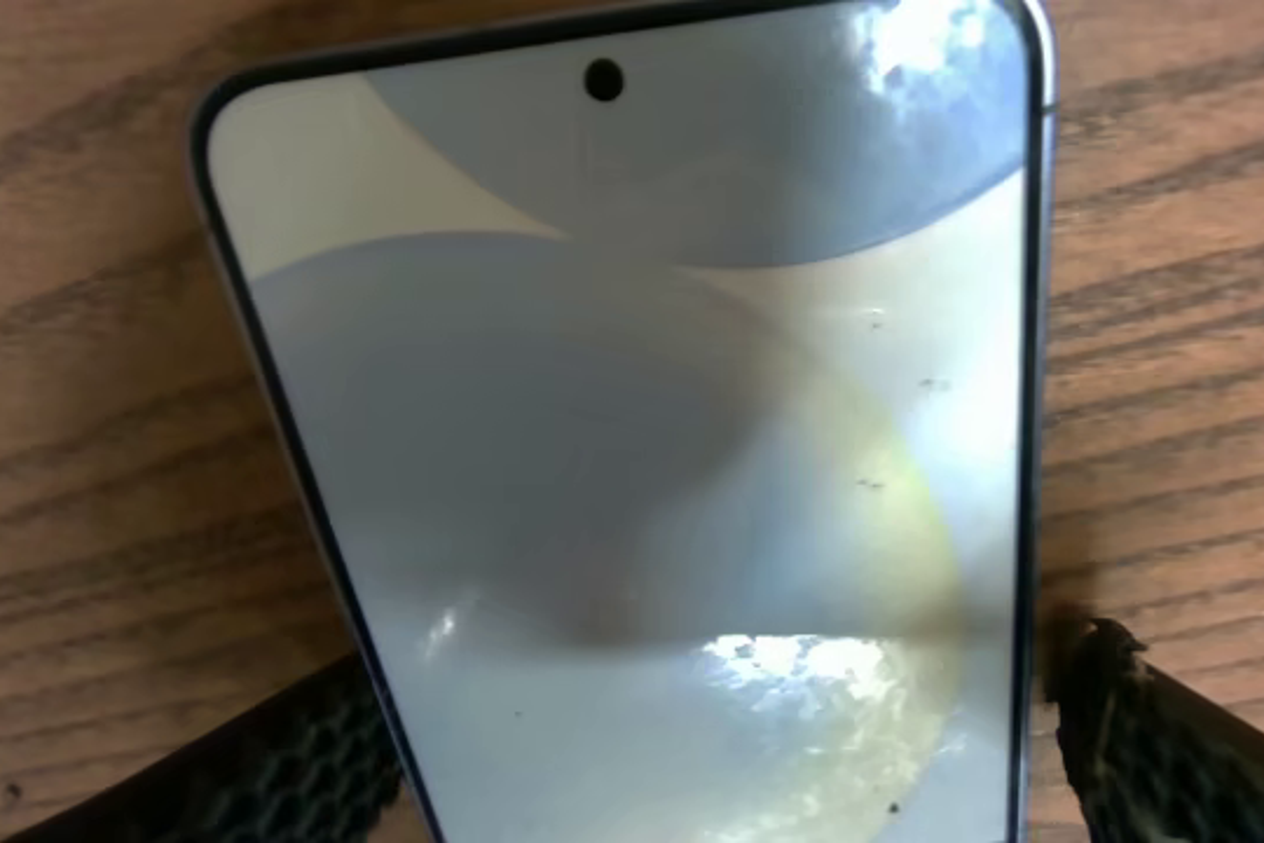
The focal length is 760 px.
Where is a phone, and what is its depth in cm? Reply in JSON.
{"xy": [628, 242], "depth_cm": 6.6}
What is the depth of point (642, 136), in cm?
6.3
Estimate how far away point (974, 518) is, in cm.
7.8
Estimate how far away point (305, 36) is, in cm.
6.9
